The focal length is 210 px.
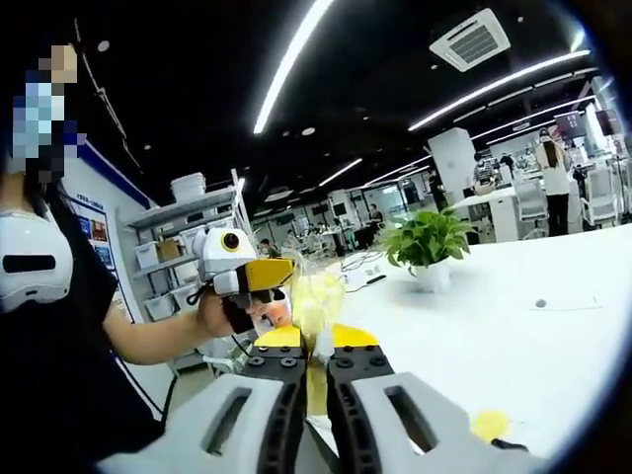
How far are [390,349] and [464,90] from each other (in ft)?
13.774

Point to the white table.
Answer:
(513,337)

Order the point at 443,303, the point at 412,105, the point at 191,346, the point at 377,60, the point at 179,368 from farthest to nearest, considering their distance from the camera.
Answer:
the point at 412,105
the point at 377,60
the point at 179,368
the point at 443,303
the point at 191,346

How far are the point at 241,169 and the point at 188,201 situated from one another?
2.248 meters

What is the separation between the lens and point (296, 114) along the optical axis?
2.676 m

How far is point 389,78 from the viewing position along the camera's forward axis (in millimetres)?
2134

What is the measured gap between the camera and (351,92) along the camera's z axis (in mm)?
2396

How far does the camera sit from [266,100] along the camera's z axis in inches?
73.38

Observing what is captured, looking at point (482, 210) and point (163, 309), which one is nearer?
point (163, 309)

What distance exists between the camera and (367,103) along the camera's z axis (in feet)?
9.076

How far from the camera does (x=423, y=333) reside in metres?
0.499

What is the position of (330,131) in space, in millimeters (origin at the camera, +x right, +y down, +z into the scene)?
(234, -1874, 3535)

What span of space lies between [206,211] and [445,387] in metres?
2.993

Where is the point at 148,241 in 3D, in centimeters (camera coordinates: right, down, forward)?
(-235.9, 12.0, 219.6)

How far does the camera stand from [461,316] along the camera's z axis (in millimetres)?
478

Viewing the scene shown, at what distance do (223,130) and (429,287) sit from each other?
296.7 cm

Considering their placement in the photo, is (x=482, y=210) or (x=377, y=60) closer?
(x=377, y=60)

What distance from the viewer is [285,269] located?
6.60 inches

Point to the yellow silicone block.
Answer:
(314, 302)
